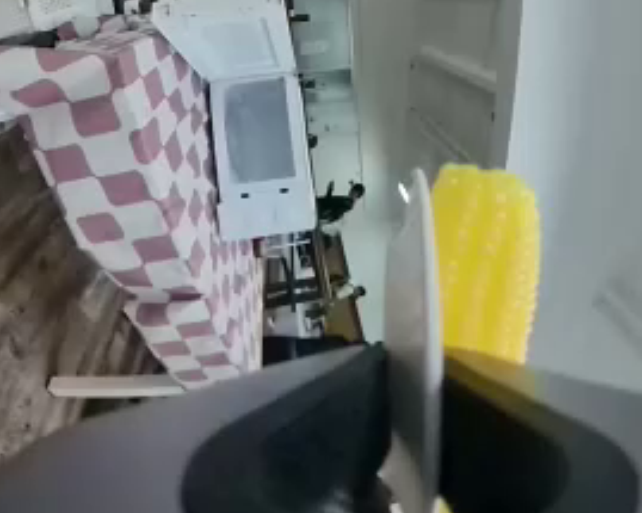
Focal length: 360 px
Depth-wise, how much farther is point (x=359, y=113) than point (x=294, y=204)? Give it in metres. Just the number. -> 5.10
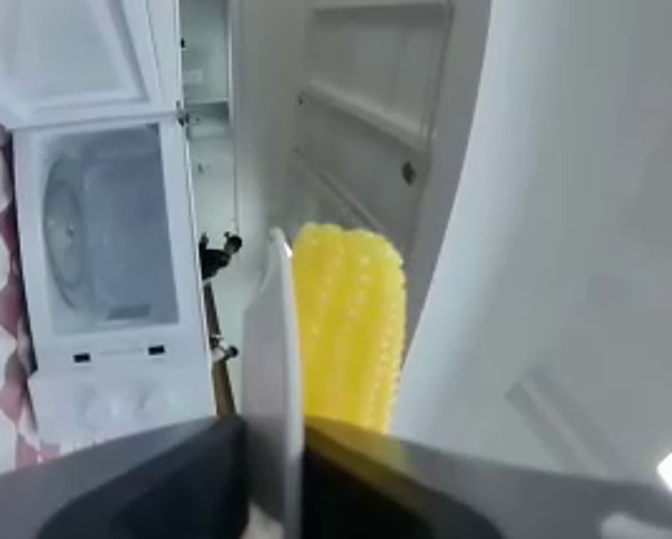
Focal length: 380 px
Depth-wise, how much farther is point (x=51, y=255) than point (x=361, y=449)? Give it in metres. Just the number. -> 0.32
